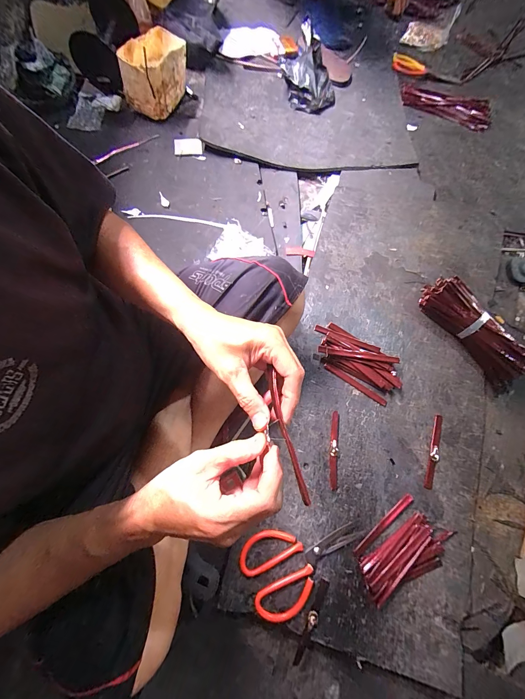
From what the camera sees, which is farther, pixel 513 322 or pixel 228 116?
pixel 228 116

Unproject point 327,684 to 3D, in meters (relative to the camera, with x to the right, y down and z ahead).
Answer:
(0.106, 0.548, 0.472)

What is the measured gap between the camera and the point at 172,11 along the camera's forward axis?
0.797m

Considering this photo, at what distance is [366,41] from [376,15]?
0.405 feet

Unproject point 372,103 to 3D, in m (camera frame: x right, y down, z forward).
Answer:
(0.335, -0.746, 0.876)

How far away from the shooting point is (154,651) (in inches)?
13.07

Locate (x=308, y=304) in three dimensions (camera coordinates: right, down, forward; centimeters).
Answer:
(10.3, -10.2, 65.2)

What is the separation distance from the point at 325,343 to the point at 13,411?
0.513 meters

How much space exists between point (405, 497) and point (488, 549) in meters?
0.171

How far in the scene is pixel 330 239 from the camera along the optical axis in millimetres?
703

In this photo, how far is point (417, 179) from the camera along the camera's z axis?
2.493ft

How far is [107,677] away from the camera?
0.295 metres

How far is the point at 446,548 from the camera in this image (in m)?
0.511

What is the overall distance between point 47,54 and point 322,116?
0.706 m

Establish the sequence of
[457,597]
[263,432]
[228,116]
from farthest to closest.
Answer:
1. [228,116]
2. [457,597]
3. [263,432]

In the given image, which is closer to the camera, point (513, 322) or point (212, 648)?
point (212, 648)

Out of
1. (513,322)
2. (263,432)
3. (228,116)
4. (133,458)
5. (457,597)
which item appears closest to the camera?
(263,432)

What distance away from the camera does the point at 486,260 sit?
69.6 centimetres

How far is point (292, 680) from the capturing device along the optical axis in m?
0.474

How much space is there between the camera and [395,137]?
2.679 ft

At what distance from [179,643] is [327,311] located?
66.4 cm

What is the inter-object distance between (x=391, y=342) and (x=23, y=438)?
0.631 m

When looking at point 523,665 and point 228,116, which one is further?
point 228,116
